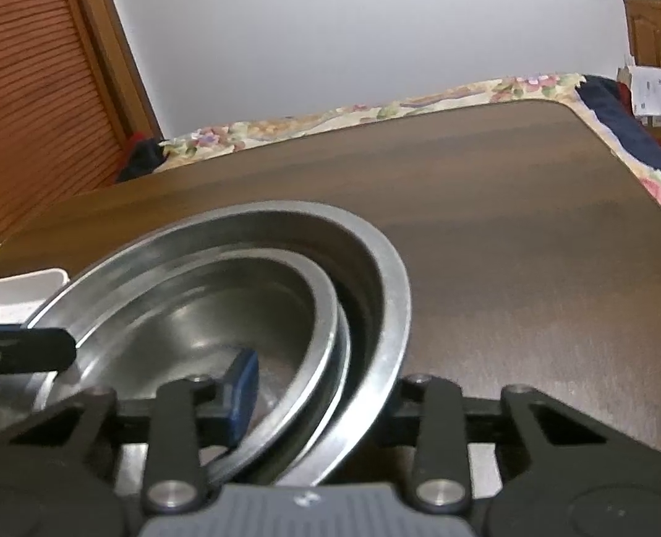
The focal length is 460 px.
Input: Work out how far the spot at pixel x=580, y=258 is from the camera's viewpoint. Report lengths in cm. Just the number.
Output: 20.2
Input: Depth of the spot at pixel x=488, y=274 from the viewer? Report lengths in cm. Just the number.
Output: 21.4
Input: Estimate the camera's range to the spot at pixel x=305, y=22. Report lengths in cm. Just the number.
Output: 198.3
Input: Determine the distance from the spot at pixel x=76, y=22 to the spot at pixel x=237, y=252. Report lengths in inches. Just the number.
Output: 58.0
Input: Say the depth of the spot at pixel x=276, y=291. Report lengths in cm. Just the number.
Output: 16.7
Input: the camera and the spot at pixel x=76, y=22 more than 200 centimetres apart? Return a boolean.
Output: False
